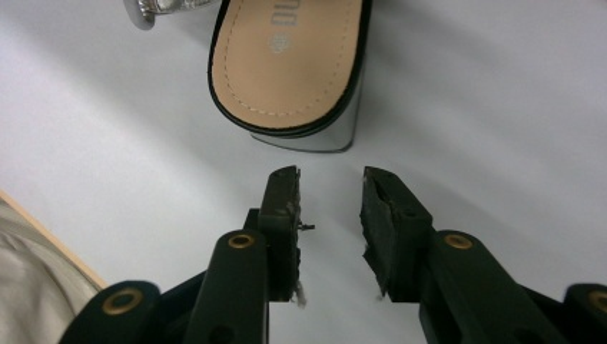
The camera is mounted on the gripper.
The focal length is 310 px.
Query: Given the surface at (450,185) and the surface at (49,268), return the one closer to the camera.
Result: the surface at (450,185)
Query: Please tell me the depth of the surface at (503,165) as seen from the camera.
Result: ~14.1 centimeters
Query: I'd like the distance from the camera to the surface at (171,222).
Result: ~15.7 centimeters
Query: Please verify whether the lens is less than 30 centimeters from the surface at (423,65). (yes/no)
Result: yes
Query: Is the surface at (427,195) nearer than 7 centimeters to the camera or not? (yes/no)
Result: no
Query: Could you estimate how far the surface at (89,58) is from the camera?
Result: ~17.2 centimeters
